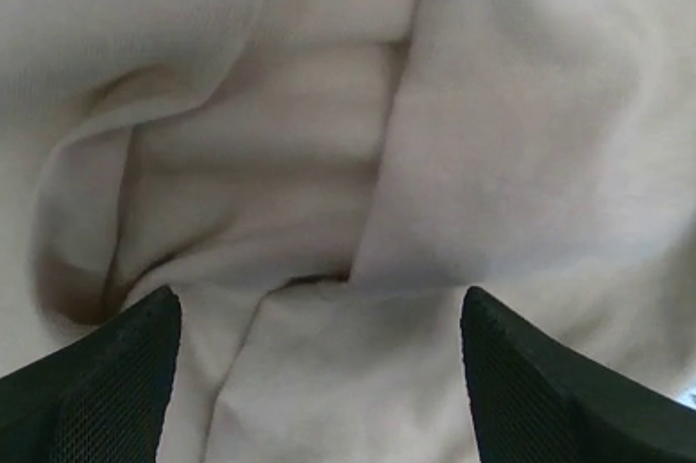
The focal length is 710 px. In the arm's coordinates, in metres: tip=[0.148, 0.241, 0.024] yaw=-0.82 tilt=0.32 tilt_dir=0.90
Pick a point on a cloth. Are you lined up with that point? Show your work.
Cloth: pixel (330, 52)
Going straight down, the gripper lands at: (319, 284)
Error right in the picture ≈ 0.002 m
Error up in the picture ≈ 0.050 m
Picture right, in the arm's axes = (cos(yaw), sin(yaw)) = (cos(-0.82), sin(-0.82)) = (0.682, -0.731)
Picture up, in the arm's axes = (-sin(yaw), cos(yaw)) = (0.731, 0.682)
Move = error right × picture right + error up × picture up = 0.002 × (0.682, -0.731) + 0.050 × (0.731, 0.682) = (0.038, 0.033) m
New position = tip + move = (0.148, 0.241) + (0.038, 0.033) = (0.186, 0.274) m
Length of the move = √(0.038² + 0.033²) = 0.050 m
Lined up (within 0.02 m)? 0.050 ≥ 0.02, so no
